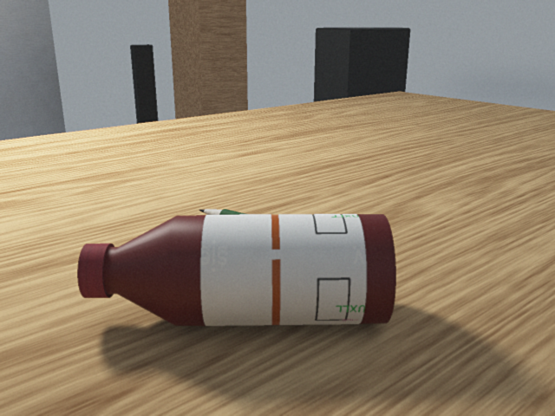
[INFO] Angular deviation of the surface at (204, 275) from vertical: 20°
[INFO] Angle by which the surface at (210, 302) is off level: 83°
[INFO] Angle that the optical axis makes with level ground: 20°
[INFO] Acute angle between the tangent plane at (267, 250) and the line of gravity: 44°
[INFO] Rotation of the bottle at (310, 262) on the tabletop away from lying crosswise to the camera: 1°
